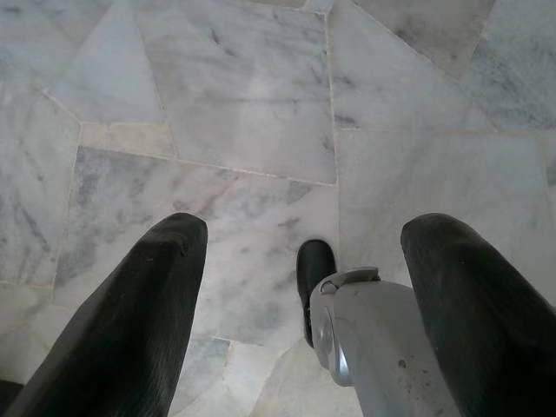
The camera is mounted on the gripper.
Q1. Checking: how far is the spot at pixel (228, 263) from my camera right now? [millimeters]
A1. 644

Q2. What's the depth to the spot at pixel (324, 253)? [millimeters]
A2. 622

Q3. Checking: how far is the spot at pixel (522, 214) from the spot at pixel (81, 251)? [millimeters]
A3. 810

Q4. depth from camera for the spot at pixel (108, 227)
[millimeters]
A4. 656

